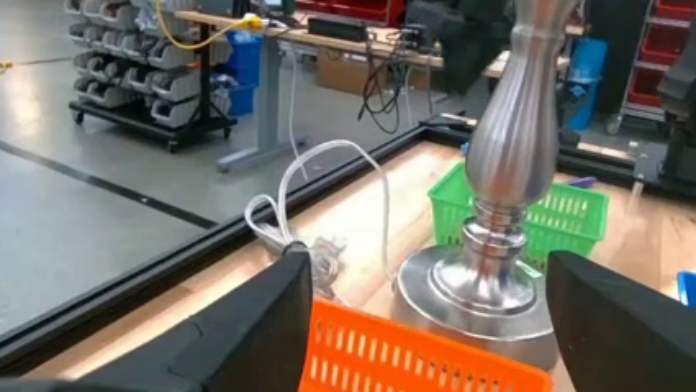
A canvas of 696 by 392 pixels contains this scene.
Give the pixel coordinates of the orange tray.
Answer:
[415,378]

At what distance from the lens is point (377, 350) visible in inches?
11.83

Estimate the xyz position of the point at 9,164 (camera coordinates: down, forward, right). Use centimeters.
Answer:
(-13.8, 242.3, -148.3)

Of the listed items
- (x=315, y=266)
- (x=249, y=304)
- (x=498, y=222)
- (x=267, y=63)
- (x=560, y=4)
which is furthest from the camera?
(x=267, y=63)

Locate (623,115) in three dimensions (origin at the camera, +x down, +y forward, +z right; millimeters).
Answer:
(-547, 3465, 1877)

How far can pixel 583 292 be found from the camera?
8.8 centimetres

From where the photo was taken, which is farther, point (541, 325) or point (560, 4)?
point (541, 325)

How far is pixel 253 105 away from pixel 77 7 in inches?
40.51

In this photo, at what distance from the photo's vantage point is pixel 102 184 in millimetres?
2303

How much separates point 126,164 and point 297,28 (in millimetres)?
1017

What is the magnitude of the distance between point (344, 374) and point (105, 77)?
290.3 cm

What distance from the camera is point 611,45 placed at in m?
3.367

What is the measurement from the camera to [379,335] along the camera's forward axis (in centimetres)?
29.8

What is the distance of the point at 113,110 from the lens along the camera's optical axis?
2935 millimetres

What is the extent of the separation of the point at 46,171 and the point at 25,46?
2.080 m

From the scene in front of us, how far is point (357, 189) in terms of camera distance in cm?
59.6

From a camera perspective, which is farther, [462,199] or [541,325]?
[462,199]

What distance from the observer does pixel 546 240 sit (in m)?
0.436
